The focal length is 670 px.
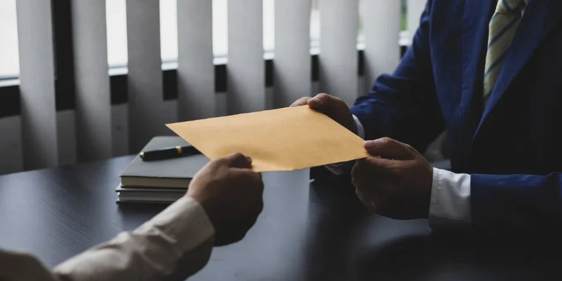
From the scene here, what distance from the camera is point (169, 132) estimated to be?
6.27 feet

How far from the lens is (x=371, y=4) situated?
2289 mm

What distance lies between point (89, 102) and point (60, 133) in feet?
0.37

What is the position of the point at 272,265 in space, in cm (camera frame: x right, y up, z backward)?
(-1, -18, -94)

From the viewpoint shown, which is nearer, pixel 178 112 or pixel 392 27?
pixel 178 112

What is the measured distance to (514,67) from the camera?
1.27 metres

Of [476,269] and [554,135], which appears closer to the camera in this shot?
[476,269]

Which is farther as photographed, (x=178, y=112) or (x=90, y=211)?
(x=178, y=112)

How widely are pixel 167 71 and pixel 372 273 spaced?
1131mm

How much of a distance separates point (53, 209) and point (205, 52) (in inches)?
33.7

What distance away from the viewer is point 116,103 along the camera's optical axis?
5.91 ft

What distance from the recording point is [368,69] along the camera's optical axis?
2.36 metres

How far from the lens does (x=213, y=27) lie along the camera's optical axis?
1.99 m

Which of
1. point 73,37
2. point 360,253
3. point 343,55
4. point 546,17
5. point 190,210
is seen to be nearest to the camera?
point 190,210

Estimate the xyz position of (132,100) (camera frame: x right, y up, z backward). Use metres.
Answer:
(-0.41, 0.11, -1.82)

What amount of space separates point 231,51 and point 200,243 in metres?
1.27

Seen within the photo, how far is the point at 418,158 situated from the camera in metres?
1.09

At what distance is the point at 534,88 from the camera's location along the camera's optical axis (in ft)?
4.17

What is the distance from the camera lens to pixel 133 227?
1.06m

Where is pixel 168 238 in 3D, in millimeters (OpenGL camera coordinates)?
(-129, -112, -765)

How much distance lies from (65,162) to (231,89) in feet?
1.78

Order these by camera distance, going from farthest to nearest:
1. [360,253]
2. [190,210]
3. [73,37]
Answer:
[73,37] > [360,253] > [190,210]

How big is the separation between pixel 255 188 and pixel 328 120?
1.01ft
